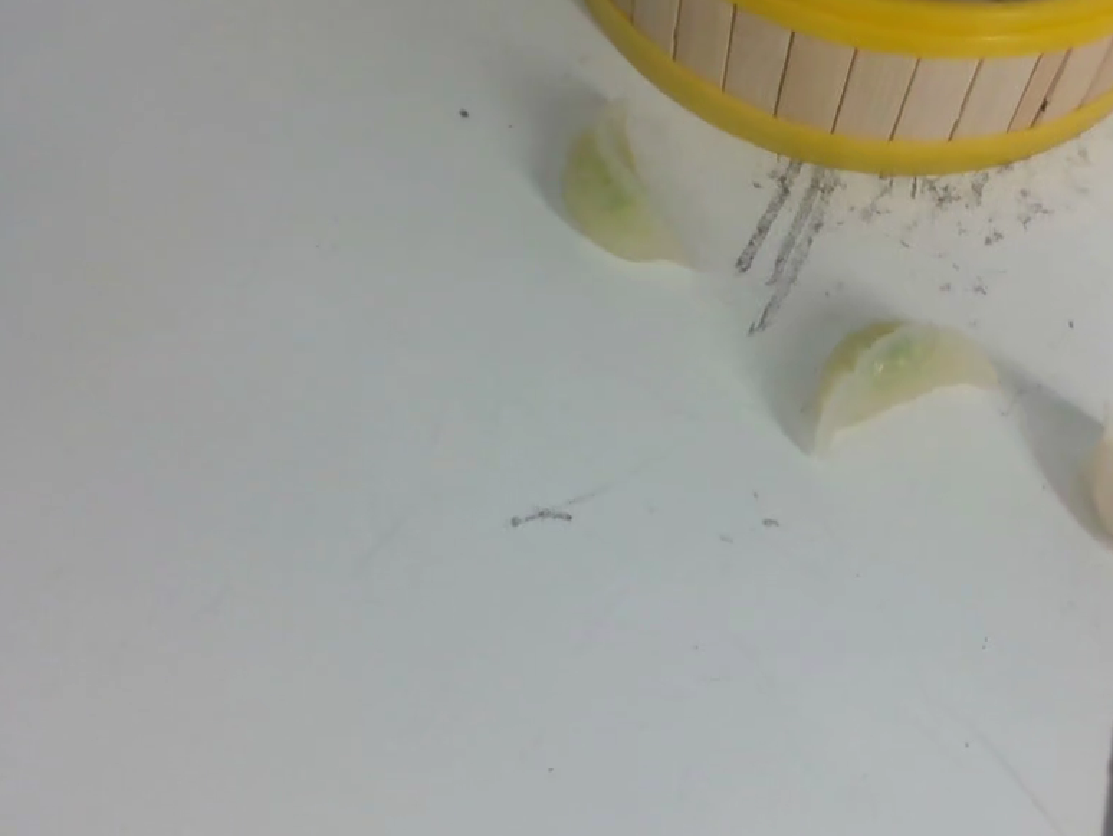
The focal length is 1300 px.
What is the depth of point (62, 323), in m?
0.370
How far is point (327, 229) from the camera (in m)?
0.392
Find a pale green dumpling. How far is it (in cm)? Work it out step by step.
Pixel: (614, 217)
Endpoints: (584, 132), (636, 260)
Size in pixels = sqrt((636 - 584)^2 + (260 - 132)^2) = 138 px
True size ≈ 4.1 cm
Depth = focal length * true size / size in pixels = 1300 * 4.1 / 138 = 38.6 cm
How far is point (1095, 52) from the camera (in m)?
0.391
